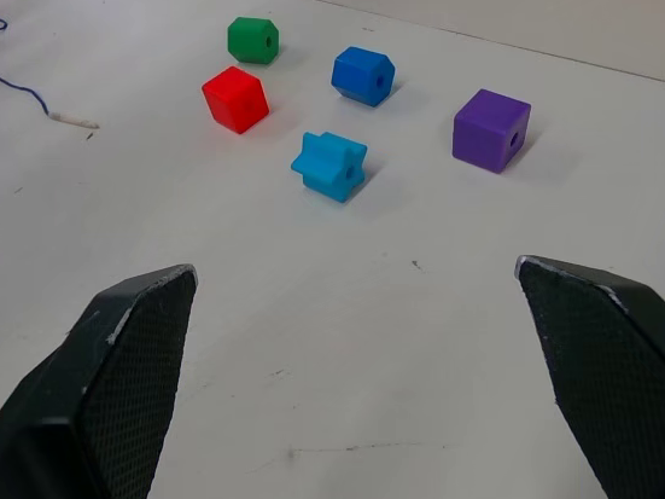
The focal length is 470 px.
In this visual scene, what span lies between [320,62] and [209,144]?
110 mm

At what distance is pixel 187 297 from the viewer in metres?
0.100

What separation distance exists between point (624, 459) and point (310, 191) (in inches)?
8.19

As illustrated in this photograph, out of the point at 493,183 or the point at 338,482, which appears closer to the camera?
the point at 338,482

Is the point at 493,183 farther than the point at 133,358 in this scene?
Yes

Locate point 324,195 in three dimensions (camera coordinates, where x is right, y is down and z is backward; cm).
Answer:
(-0.5, -3.0, -25.9)

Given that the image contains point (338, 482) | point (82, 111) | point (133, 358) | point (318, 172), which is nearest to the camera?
point (133, 358)

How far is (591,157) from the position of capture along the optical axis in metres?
0.248

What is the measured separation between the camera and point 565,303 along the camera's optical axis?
8.7 centimetres

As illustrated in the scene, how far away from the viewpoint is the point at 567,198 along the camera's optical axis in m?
0.233

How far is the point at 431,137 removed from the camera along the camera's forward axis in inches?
10.88

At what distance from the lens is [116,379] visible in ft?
0.207

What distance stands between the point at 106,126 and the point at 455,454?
0.313 metres

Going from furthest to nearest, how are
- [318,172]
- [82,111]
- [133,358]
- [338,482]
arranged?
1. [82,111]
2. [318,172]
3. [338,482]
4. [133,358]

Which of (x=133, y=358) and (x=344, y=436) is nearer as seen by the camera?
(x=133, y=358)

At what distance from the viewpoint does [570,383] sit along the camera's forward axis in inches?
3.37

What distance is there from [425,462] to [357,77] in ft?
0.715

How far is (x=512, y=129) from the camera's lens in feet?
0.773

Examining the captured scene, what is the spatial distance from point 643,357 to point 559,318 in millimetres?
23

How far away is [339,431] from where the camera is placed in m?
0.178

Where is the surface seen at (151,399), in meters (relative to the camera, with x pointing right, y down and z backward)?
(-0.029, 0.024, -0.076)

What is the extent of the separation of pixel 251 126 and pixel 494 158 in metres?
0.154

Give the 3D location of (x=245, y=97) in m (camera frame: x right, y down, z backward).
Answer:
(-0.055, -0.096, -0.294)
